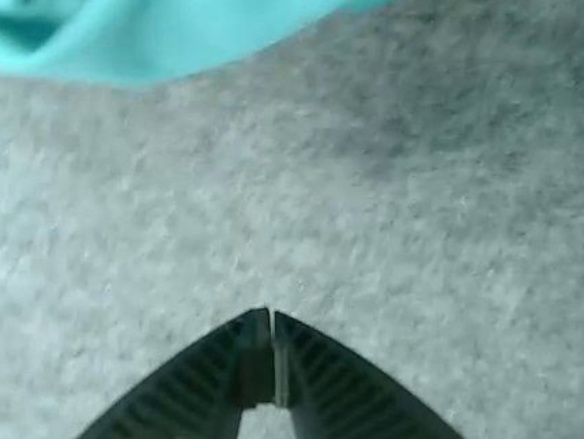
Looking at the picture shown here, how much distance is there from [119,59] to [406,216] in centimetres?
9.1

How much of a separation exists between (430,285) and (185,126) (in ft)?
0.28

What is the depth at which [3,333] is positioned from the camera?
19.9 centimetres

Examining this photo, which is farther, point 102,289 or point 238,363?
point 102,289

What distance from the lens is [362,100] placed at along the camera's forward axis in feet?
0.55

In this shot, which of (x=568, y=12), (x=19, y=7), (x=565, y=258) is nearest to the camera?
(x=19, y=7)

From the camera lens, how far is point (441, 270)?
0.602 feet

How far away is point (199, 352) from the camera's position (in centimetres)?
11.6

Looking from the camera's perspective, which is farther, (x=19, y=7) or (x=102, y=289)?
(x=102, y=289)

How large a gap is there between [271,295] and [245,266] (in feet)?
0.04

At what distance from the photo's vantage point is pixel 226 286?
18.9cm

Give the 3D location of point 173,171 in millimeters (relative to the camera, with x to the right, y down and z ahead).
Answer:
(-34, -14, 178)

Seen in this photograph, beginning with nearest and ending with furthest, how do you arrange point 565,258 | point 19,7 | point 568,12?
1. point 19,7
2. point 568,12
3. point 565,258

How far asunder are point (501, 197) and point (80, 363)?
141 millimetres

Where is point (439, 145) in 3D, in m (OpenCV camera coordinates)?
(0.041, -0.021, 0.171)

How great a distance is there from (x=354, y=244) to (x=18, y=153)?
0.330ft

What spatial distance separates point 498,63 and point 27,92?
12.9 cm

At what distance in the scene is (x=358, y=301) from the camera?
188 mm

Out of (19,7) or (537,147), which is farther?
(537,147)

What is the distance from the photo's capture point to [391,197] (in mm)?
177

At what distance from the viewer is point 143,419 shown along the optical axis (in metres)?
0.10

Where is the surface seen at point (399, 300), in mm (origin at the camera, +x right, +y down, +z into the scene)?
(33, 25, 187)

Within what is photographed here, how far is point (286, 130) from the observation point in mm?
172
